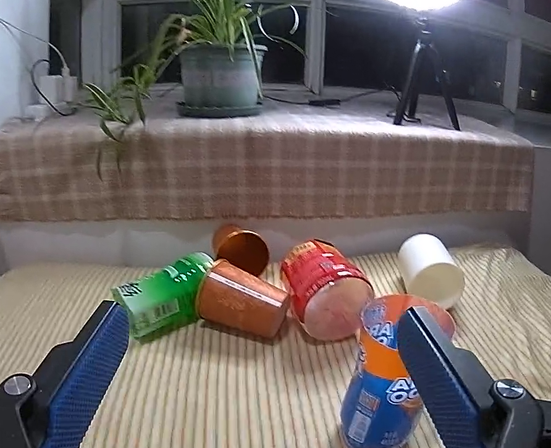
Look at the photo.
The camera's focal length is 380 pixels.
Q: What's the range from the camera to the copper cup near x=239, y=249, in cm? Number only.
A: 48.4
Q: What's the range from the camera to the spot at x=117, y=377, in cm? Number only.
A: 31.8
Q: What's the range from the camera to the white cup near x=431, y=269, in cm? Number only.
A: 41.7
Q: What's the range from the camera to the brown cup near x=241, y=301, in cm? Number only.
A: 37.5
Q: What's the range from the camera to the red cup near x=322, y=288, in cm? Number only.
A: 36.0
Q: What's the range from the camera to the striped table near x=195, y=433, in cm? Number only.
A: 27.3
